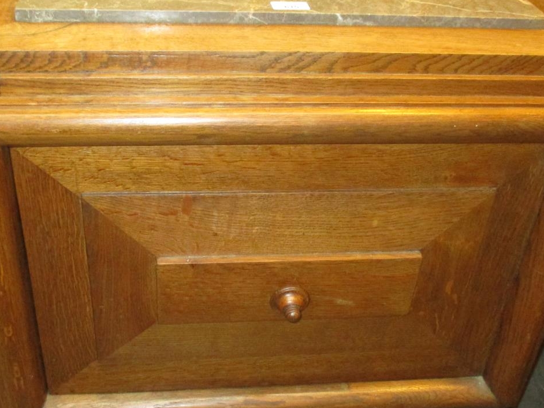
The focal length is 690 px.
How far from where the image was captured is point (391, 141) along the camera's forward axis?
788 millimetres

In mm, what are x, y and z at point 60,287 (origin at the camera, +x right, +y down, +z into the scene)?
(-270, 107, 870)

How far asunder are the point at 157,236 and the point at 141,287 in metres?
0.09

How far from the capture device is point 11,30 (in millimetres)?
744

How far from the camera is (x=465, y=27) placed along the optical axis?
33.4 inches

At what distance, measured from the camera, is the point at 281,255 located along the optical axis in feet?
2.91

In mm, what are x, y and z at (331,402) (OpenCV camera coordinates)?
(86, 291, 1020)

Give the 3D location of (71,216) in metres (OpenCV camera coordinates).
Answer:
(-0.24, 0.01, 0.81)

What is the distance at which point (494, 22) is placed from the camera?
0.85 metres

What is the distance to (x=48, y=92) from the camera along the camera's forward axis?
2.37 ft

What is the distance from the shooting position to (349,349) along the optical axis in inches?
39.1

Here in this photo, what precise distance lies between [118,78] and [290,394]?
536 mm

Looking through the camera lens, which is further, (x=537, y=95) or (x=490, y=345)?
(x=490, y=345)

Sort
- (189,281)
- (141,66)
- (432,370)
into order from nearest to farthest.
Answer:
(141,66) → (189,281) → (432,370)

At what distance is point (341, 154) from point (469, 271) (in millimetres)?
276

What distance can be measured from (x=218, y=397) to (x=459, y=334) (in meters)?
0.36

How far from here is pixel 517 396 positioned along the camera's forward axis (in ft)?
3.48

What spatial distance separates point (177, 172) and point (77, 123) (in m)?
0.13

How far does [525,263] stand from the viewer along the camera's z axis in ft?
3.09

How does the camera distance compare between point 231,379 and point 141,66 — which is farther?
point 231,379

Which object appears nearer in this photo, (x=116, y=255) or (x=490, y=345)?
(x=116, y=255)

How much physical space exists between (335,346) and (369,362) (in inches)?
2.5

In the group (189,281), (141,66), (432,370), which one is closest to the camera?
(141,66)
